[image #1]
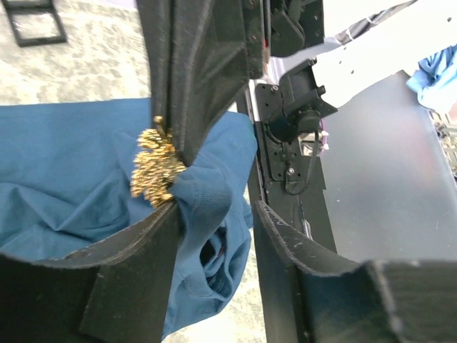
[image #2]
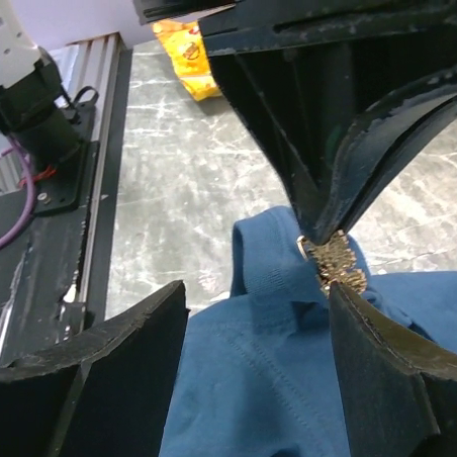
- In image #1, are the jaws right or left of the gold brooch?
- right
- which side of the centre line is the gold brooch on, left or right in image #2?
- right
